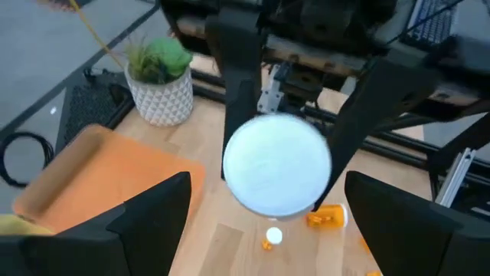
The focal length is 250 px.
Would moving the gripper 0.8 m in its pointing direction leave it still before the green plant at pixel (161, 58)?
no
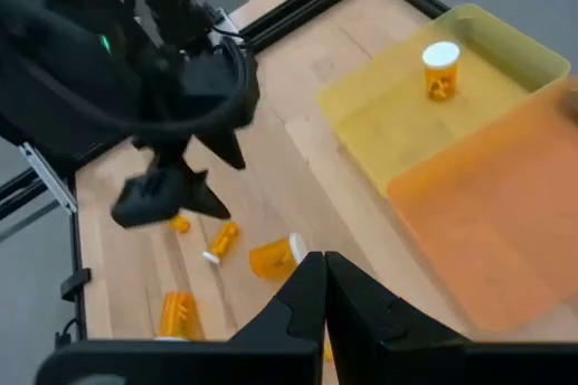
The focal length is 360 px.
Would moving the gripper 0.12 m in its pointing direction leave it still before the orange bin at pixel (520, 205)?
yes
